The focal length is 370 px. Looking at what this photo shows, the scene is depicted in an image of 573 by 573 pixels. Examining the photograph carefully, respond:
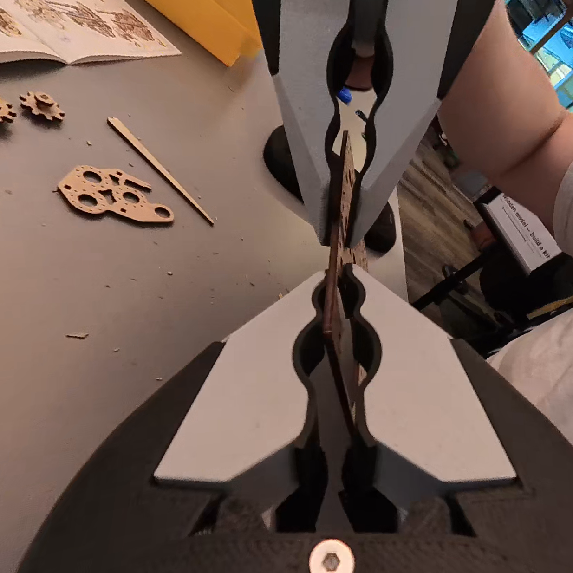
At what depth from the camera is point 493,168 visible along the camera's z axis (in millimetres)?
374

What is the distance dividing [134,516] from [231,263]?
23.2 centimetres

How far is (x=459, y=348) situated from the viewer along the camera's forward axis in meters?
0.086

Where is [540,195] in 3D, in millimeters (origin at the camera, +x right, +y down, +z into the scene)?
(265, -94, 354)

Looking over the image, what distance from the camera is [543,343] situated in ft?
1.039

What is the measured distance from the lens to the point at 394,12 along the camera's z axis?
0.135 meters

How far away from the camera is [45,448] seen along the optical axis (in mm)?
165

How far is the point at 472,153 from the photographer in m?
0.368

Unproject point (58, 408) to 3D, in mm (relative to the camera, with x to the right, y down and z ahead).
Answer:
(-94, 53, 176)

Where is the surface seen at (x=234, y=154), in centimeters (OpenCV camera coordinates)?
(-4.4, -12.6, 38.0)

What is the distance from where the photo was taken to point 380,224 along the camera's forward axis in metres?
0.444

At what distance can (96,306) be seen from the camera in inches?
8.41

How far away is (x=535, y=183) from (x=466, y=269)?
530 millimetres

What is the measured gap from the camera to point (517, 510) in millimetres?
53
